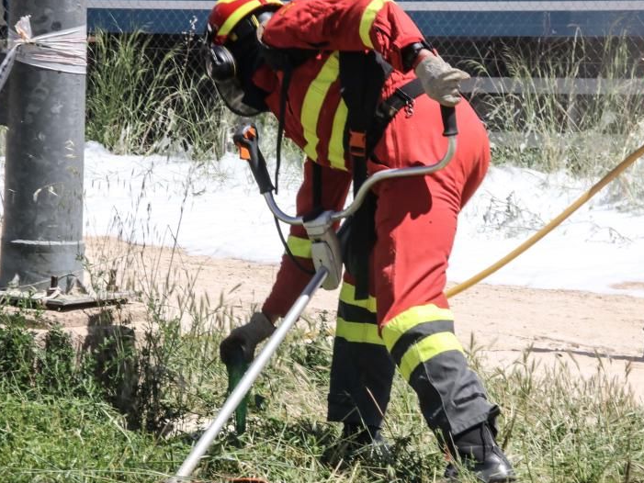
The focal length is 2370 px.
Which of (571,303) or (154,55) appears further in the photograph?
(154,55)

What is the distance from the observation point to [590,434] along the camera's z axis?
7.44m

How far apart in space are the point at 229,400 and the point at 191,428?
1775 millimetres

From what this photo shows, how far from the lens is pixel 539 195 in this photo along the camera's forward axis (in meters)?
17.6

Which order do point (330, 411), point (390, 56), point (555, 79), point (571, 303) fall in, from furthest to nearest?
point (555, 79)
point (571, 303)
point (330, 411)
point (390, 56)

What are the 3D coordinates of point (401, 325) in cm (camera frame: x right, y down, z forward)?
(22, 23, 647)

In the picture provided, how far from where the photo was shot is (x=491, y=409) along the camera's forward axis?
253 inches

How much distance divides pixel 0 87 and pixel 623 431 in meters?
2.63

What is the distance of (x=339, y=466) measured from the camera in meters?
6.82

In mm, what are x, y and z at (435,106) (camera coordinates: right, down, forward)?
(333, -396, 6913)

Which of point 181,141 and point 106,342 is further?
point 181,141

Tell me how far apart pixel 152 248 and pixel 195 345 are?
20.2 feet

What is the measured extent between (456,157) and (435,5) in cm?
1259

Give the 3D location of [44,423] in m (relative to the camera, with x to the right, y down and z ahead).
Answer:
(-0.86, 0.57, 7.37)

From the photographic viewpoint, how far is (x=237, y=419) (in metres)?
7.43

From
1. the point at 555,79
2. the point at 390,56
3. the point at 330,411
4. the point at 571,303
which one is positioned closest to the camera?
the point at 390,56

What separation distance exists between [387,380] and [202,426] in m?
0.83

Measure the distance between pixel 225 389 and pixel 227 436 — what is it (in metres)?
1.29

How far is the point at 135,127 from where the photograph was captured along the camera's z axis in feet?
67.1

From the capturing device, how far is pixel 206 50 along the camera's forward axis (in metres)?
7.29

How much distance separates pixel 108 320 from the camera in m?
8.53

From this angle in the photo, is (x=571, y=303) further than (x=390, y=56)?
Yes

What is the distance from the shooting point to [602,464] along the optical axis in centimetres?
669
